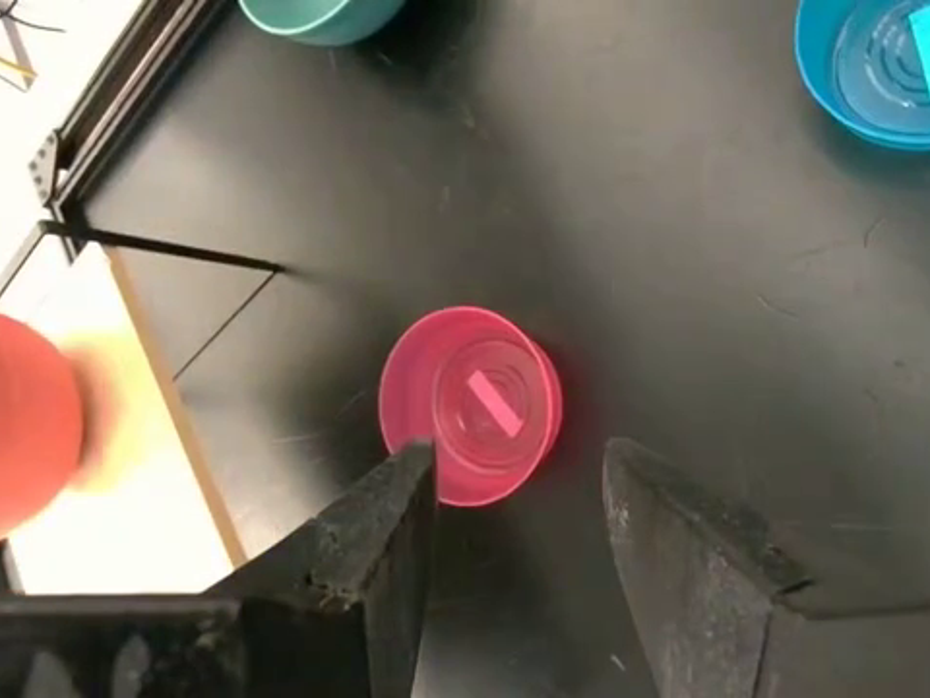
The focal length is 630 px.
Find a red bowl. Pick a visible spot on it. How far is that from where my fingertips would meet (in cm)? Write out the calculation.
Where the fingertips would meet: at (523, 464), depth ≈ 11.0 cm
Red bowl: at (24, 419), depth ≈ 33.3 cm
Ahead = object depth - fingertip depth = 33.3 - 11.0 = 22.3 cm
Right of the fingertips ≈ -24.6 cm
Down from the fingertips ≈ 1.6 cm
Distance = √(ahead² + right² + down²) = √(22.3² + (-24.6)² + 1.6²) = 33.2 cm
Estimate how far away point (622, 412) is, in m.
0.37
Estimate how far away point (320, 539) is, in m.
0.07
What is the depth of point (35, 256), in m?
0.66
